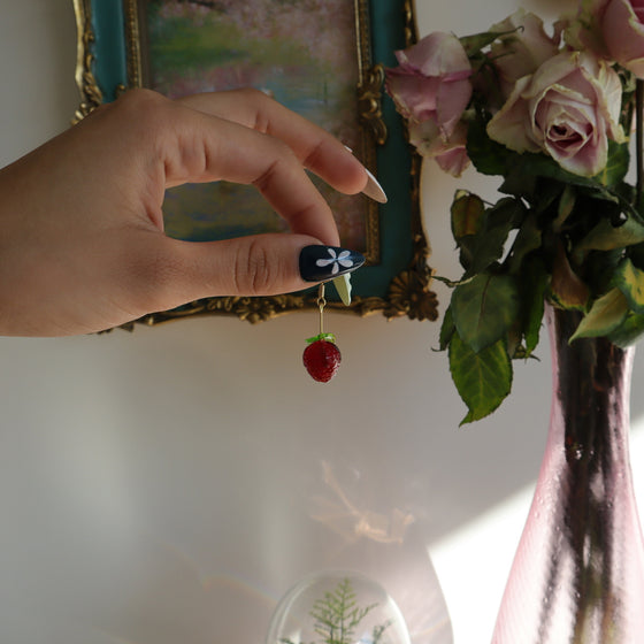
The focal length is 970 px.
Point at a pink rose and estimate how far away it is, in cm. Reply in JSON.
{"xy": [564, 113], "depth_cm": 37.4}
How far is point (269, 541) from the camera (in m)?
0.56
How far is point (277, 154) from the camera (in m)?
0.42
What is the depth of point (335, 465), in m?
0.55
